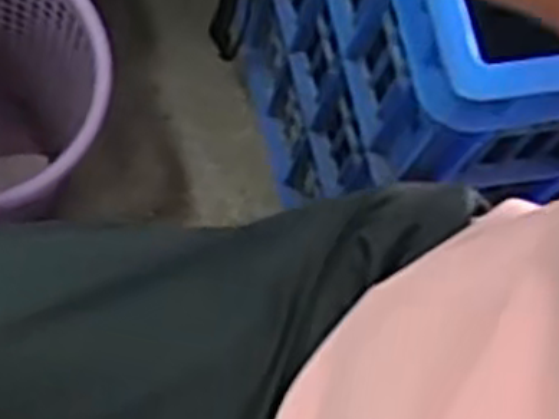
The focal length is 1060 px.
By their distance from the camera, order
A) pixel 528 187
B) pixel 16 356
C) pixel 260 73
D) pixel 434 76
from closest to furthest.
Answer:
pixel 16 356
pixel 434 76
pixel 528 187
pixel 260 73

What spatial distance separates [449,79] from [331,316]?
24.7 cm

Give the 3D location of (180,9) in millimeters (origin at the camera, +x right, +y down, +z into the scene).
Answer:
(-129, -257, 1370)

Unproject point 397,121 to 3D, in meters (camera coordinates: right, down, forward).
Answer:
(0.085, -0.065, 0.810)

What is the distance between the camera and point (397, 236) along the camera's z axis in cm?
53.9

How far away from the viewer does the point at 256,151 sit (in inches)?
50.36

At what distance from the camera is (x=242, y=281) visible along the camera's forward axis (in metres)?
0.521

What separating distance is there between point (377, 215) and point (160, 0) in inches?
34.44

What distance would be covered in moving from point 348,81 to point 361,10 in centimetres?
6.1

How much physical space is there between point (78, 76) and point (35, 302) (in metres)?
0.661

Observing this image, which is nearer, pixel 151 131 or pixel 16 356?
pixel 16 356

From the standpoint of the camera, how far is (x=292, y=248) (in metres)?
0.536

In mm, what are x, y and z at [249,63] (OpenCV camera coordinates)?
(-36, -163, 1207)

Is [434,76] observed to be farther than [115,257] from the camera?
Yes

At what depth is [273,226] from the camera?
1.788 feet

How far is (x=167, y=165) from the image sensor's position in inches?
49.61

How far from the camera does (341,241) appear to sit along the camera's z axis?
536 millimetres

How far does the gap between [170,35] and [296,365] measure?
0.903 meters

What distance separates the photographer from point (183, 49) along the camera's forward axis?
1.343 metres

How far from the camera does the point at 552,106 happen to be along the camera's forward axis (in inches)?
28.70

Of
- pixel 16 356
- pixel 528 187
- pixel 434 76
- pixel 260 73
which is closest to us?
pixel 16 356

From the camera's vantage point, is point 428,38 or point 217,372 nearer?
point 217,372

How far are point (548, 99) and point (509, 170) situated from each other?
182 millimetres
